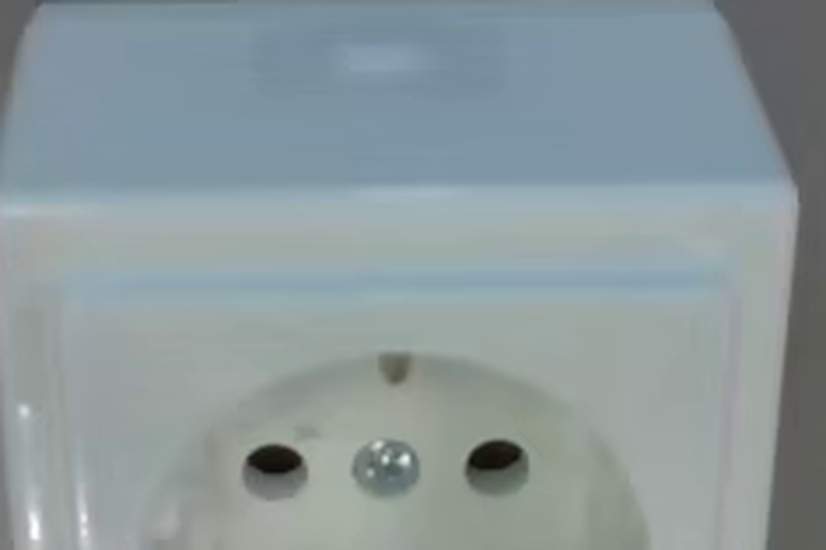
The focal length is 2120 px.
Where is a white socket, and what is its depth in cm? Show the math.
Location: (337, 250)
Edge pixels: (4, 424), (774, 413)
Size in the image = sqrt((774 - 4)^2 + (424 - 413)^2) = 770 px
Actual size ≈ 5.8 cm
Depth = focal length * actual size / size in the image = 2120 * 5.8 / 770 = 16.0 cm
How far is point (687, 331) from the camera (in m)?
0.158
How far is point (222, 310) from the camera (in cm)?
15.6
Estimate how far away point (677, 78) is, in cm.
17.6
